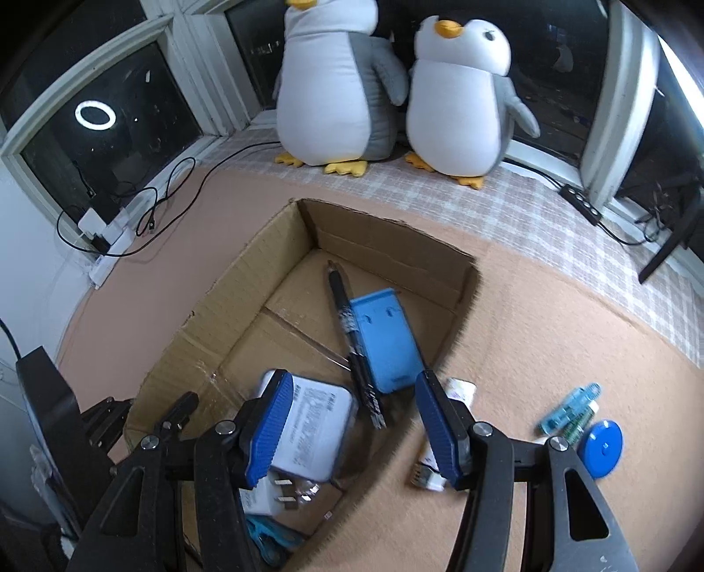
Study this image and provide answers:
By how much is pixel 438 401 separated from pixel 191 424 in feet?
0.728

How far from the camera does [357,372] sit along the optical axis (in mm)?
190

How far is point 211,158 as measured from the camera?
1.499ft

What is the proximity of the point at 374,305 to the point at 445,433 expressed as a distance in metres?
0.147

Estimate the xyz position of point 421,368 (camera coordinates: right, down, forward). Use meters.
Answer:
(0.048, 0.044, 0.186)

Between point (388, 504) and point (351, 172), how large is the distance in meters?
0.356

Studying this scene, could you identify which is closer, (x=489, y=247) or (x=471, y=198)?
(x=489, y=247)

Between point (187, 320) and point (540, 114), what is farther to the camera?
point (540, 114)

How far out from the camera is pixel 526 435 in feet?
0.521

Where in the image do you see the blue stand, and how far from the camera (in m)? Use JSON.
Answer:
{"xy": [387, 339], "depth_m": 0.200}

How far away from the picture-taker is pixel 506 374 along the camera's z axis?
18.4 cm

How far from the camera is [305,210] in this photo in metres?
0.231

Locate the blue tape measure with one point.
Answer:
[600, 446]

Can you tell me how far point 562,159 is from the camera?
0.263 metres

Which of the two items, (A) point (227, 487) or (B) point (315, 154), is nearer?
(A) point (227, 487)

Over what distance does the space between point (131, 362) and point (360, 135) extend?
404 millimetres

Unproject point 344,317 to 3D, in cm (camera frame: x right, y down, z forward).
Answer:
(-0.7, 0.9, 21.2)

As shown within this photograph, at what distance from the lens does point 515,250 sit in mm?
236

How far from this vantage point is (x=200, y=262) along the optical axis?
0.985ft
